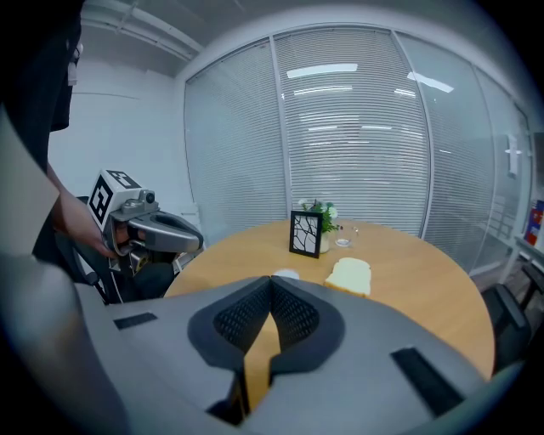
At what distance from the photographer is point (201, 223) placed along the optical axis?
133.8 centimetres

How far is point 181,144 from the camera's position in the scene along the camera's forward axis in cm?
111.9

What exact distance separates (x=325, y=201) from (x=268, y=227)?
0.446 metres

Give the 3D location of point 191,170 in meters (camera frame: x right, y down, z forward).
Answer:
(-0.859, -0.483, 1.193)

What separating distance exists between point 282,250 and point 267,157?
2.391 ft

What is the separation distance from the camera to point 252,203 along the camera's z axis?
3.504ft

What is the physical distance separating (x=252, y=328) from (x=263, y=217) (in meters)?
0.989

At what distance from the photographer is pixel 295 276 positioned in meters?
0.249

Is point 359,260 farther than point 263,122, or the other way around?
point 263,122

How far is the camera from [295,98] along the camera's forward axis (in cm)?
72.1

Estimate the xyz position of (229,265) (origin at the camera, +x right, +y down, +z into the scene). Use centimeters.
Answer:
(-14.6, 17.0, 41.1)

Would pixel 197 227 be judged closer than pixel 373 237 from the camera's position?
No

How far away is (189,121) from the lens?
1050 millimetres

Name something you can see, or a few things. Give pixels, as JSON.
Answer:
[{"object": "container", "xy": [286, 274]}]

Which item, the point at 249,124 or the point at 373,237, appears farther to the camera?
the point at 249,124

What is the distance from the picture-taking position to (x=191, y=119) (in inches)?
40.74

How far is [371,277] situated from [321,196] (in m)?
0.655

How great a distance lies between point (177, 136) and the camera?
1.072 meters
